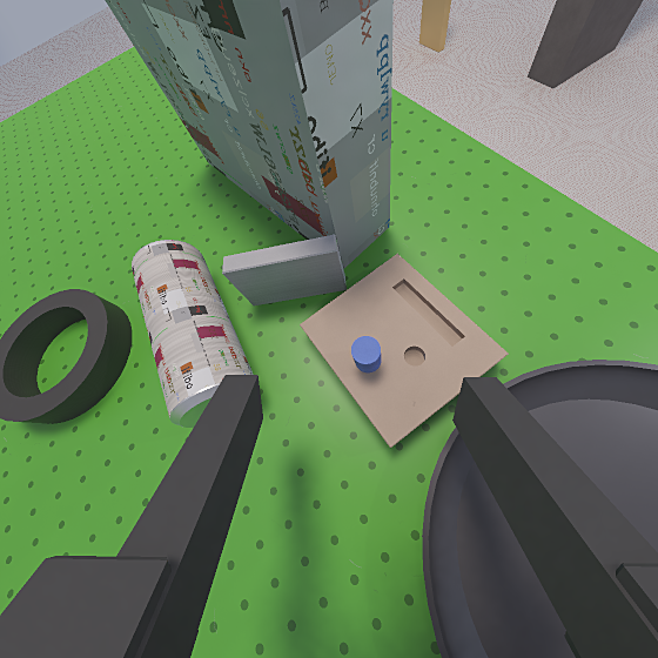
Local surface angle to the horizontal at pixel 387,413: 0°
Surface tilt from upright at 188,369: 83°
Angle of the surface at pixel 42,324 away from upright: 0°
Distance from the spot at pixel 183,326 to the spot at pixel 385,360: 5 inches
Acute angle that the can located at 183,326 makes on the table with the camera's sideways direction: 61°
